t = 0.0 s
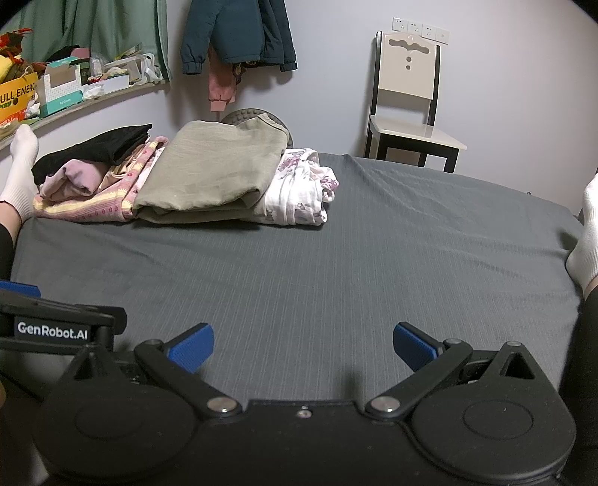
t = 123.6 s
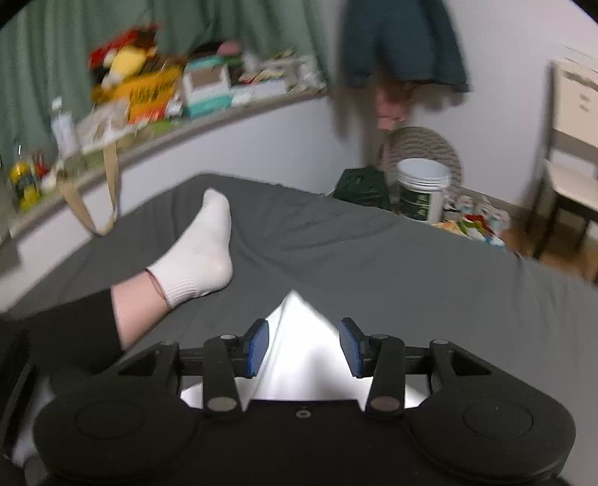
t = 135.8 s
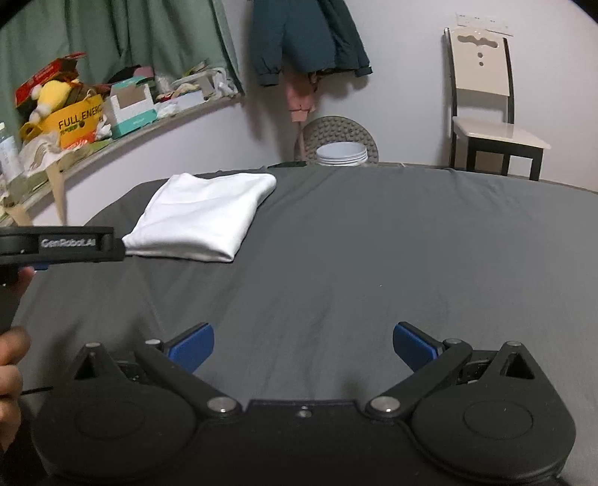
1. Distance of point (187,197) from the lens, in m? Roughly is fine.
0.43 m.
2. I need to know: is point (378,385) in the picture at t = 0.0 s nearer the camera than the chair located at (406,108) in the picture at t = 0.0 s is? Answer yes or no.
Yes.
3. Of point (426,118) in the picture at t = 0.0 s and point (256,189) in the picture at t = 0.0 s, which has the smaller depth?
Point (256,189) in the picture at t = 0.0 s.
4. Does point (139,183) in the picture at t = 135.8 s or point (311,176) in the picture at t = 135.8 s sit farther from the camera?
Point (139,183) in the picture at t = 135.8 s.
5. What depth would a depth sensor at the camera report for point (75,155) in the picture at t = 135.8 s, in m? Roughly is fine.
0.49 m.
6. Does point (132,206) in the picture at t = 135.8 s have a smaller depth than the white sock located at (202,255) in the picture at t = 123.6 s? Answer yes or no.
No.
